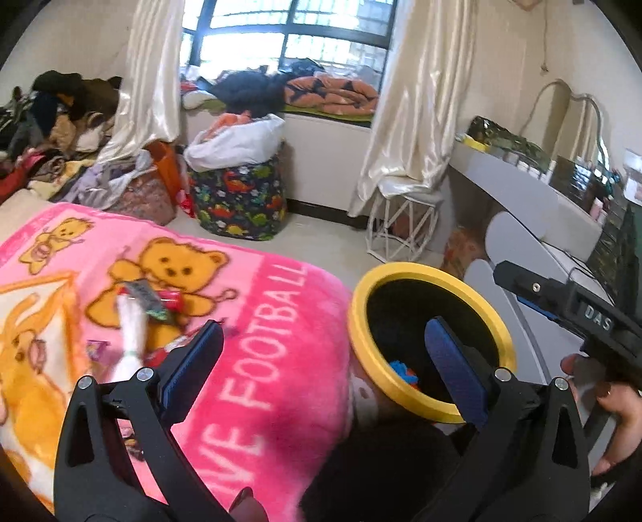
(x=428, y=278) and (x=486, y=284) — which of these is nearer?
(x=428, y=278)

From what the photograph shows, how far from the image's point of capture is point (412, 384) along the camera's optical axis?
1.379 feet

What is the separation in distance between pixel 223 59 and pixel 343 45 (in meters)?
1.10

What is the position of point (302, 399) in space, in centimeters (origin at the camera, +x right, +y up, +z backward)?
(-1.9, -14.8, -22.2)

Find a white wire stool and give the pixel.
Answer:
[401,225]

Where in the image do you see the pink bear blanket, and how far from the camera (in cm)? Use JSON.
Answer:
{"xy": [257, 305], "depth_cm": 31.1}

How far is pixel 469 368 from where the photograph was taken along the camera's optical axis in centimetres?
6.7

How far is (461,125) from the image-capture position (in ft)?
3.70

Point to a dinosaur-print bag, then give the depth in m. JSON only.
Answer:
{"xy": [241, 201], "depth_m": 1.105}

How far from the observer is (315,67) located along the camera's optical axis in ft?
3.98

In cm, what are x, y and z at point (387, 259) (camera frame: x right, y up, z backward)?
(36.4, -2.2, -132.8)

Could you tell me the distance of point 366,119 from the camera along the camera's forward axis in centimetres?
121.3

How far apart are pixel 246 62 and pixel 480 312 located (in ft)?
7.96

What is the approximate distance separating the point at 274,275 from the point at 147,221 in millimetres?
297

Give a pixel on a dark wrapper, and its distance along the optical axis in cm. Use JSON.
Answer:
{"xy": [145, 295], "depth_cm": 21.4}

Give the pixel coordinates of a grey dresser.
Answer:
(534, 201)

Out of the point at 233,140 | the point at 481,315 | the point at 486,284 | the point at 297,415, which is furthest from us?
the point at 233,140

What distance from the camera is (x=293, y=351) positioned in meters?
0.27

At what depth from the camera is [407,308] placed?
0.41 meters

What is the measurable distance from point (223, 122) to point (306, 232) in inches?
30.54

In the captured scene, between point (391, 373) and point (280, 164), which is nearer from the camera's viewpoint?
point (391, 373)

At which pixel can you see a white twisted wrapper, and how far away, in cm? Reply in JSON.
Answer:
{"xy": [131, 333], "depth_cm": 19.4}

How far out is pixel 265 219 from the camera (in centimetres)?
123.1
